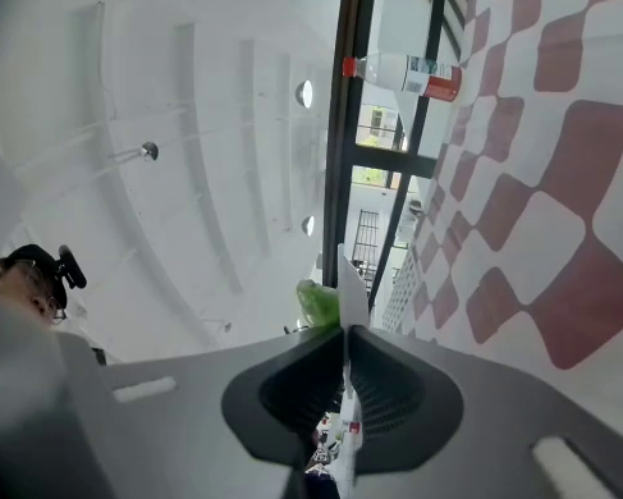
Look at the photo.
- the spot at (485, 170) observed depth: 18.8 cm
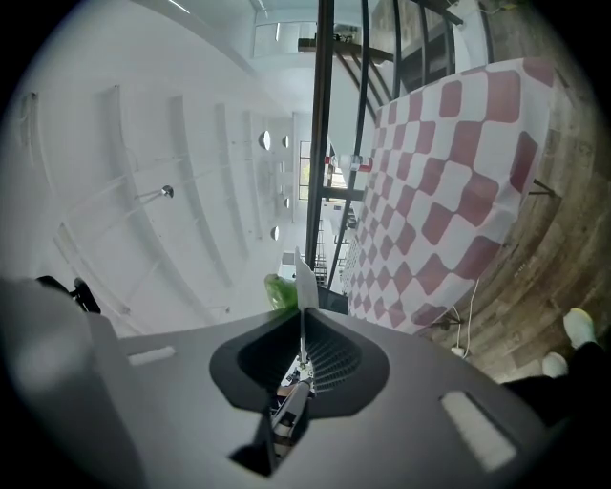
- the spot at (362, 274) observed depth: 70.4 cm
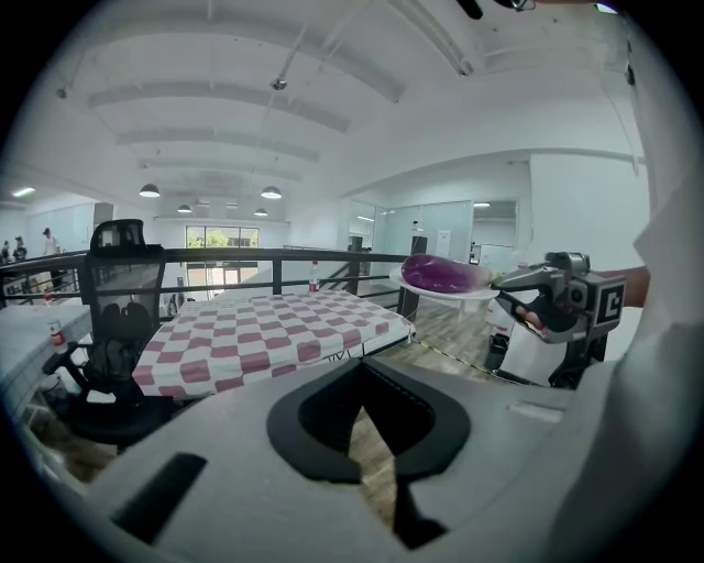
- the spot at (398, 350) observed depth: 183.4 cm
